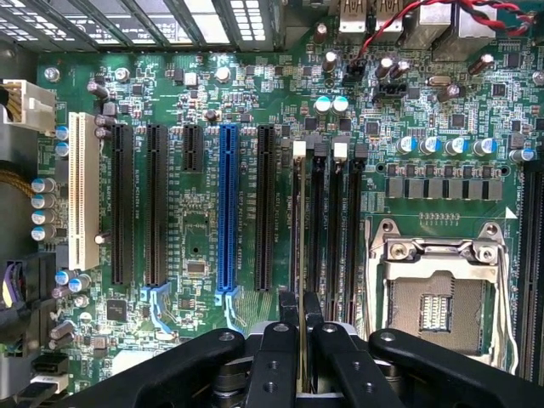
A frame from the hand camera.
| sensor-to-pixel (404,210) distance | 18.3 cm. |
| sensor-to-pixel (202,147) distance | 18.7 cm. |
| sensor-to-pixel (182,89) distance | 18.8 cm. |
| sensor-to-pixel (70,357) distance | 19.8 cm. |
| sensor-to-pixel (326,305) distance | 18.5 cm. |
